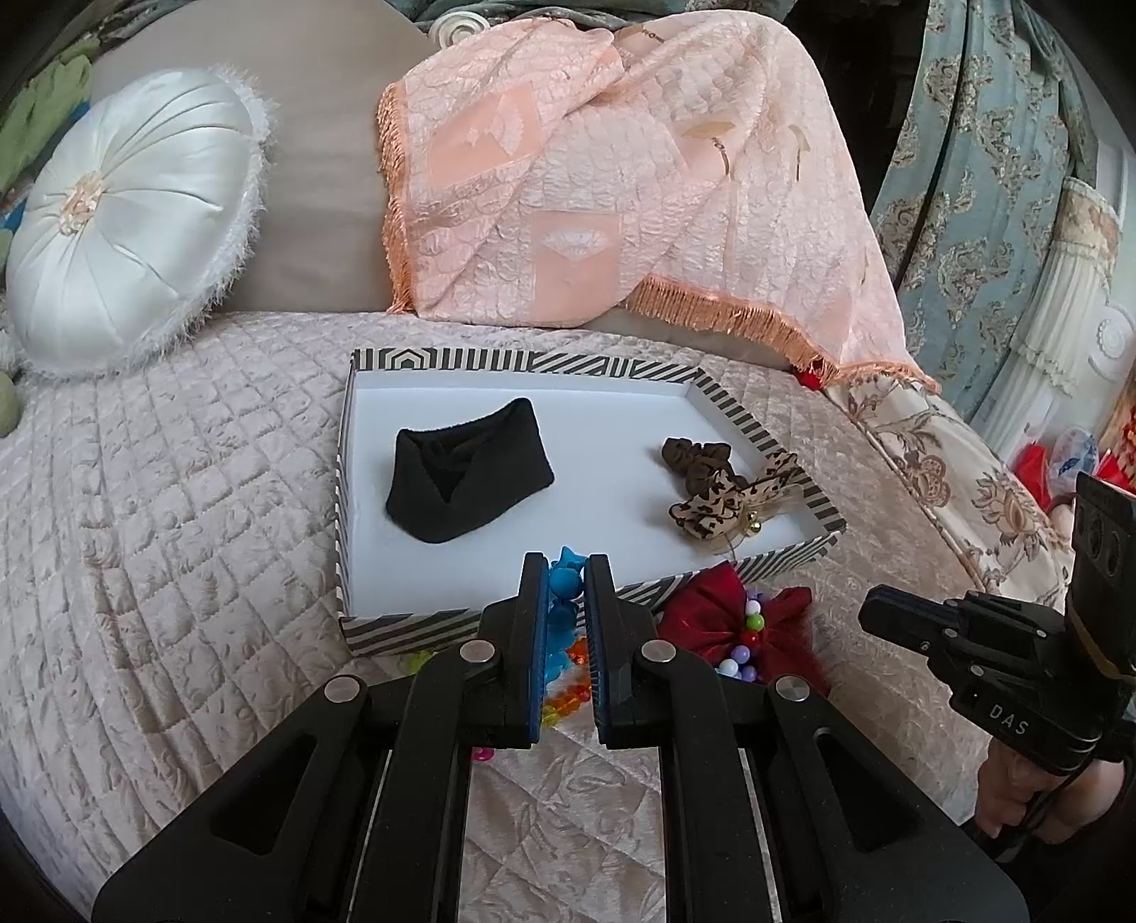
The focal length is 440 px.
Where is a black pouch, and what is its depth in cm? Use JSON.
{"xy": [465, 476], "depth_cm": 21.3}
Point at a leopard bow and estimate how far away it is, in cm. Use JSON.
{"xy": [738, 501], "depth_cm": 28.6}
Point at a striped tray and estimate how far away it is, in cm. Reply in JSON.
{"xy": [736, 417], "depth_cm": 38.1}
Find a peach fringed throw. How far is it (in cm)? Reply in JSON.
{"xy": [625, 178], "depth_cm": 42.9}
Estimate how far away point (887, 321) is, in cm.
72.2
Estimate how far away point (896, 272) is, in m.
0.731
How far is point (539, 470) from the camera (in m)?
0.264
